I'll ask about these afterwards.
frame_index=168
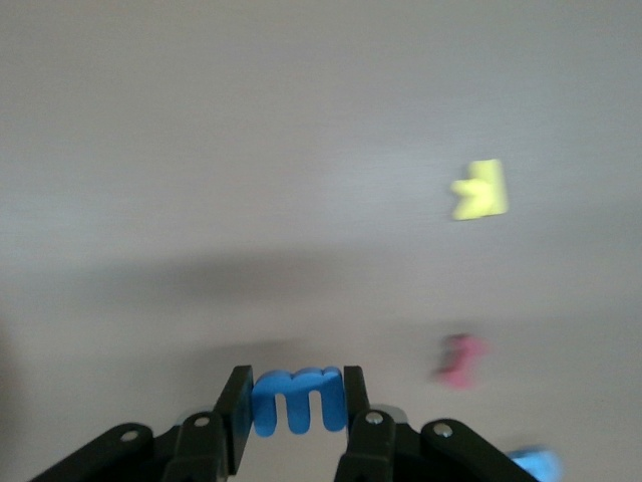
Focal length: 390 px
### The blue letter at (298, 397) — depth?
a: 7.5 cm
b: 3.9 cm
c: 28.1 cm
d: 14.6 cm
d

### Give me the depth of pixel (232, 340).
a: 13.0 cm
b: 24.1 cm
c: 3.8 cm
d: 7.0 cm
b

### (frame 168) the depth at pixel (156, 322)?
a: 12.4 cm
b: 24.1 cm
b

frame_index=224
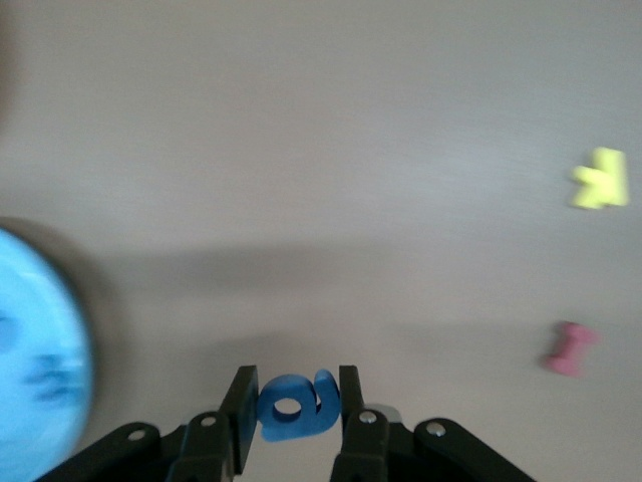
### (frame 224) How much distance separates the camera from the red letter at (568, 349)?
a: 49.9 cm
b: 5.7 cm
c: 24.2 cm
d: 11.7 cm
c

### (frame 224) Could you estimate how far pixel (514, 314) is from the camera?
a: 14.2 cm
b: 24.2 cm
b

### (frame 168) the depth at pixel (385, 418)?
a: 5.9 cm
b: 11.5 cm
b

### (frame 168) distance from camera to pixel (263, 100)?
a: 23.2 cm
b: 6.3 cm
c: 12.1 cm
a

